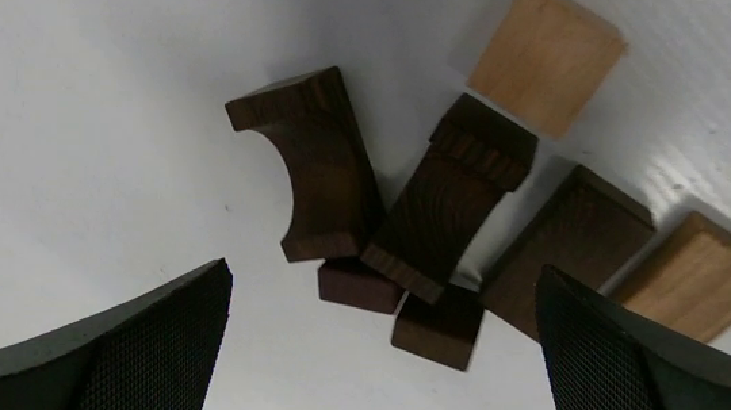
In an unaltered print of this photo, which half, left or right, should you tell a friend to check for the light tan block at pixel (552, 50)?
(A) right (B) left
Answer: (A)
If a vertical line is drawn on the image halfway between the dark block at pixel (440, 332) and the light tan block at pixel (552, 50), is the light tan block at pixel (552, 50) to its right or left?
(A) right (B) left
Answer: (A)
